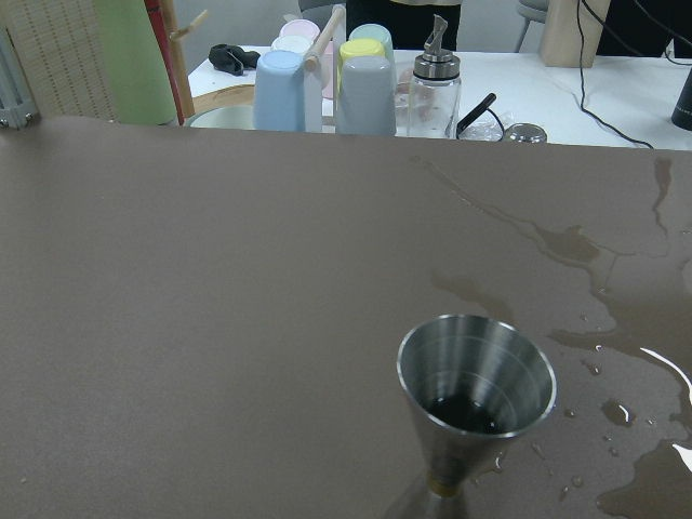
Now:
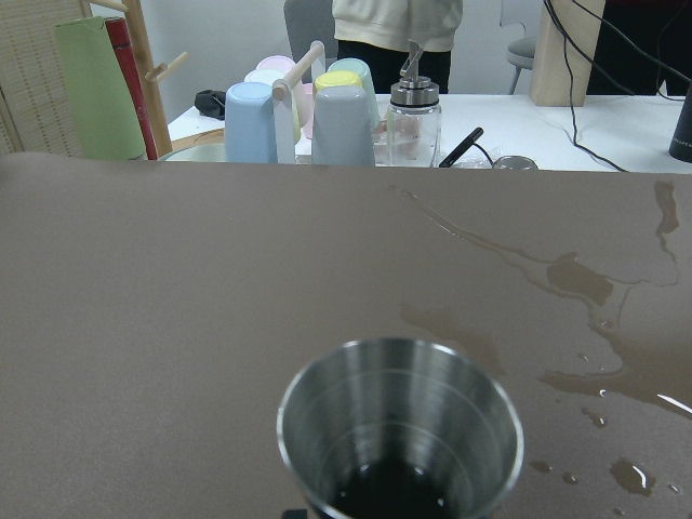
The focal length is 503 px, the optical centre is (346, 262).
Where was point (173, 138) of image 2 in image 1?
[194, 96]
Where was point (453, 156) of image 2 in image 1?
[466, 121]
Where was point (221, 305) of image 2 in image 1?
[276, 269]
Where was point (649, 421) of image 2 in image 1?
[634, 370]
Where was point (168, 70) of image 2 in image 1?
[192, 30]
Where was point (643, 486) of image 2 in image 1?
[626, 420]
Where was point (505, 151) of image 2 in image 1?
[515, 117]
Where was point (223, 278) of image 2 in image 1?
[274, 244]
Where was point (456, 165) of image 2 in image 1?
[470, 132]
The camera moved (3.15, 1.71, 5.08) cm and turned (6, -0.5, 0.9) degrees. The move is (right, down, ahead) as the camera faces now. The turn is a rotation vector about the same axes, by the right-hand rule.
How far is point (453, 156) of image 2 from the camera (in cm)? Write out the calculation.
Same point in image 1: (466, 121)
Lens distortion: small
Without the rotation = (466, 121) rotated by (-6, 0.5, -0.9) degrees = (466, 174)
Parallax in y = 174 − 156 = 18 px
Pixels from centre = 174 − 262 = -88 px
Depth = (focal length × move down − pixels from centre × move ahead) ÷ parallax = (503 × 1.71 − (-88) × 5.08) ÷ 18 = (860.13 − (-447.04)) ÷ 18 = 1307.17 ÷ 18 = 72.6 cm
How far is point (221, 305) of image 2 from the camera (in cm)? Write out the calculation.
Same point in image 1: (276, 269)
Lens distortion: small
Without the rotation = (276, 269) rotated by (-6, 0.5, -0.9) degrees = (281, 323)
Parallax in x = 281 − 221 = 60 px
Pixels from centre = 281 − 346 = -65 px
Depth = (focal length × move right − pixels from centre × move ahead) ÷ parallax = (503 × 3.15 − (-65) × 5.08) ÷ 60 = (1584.45 − (-330.2)) ÷ 60 = 1914.65 ÷ 60 = 31.9 cm
